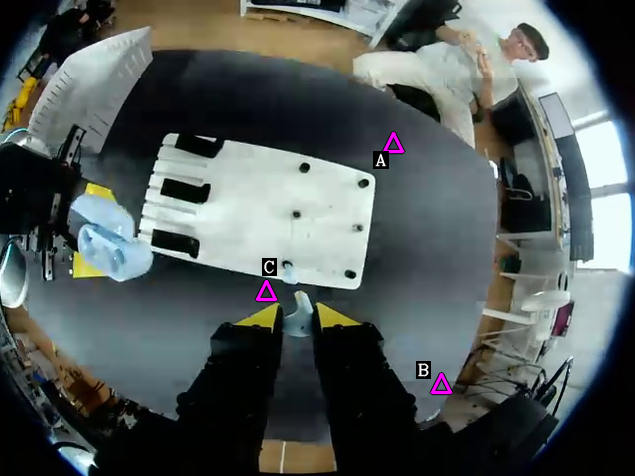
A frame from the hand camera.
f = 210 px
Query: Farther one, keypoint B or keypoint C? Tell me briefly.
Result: Farther: keypoint B
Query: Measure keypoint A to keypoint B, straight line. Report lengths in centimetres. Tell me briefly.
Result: 51.7 centimetres
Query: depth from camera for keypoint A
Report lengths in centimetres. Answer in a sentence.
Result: That's 29.8 centimetres.
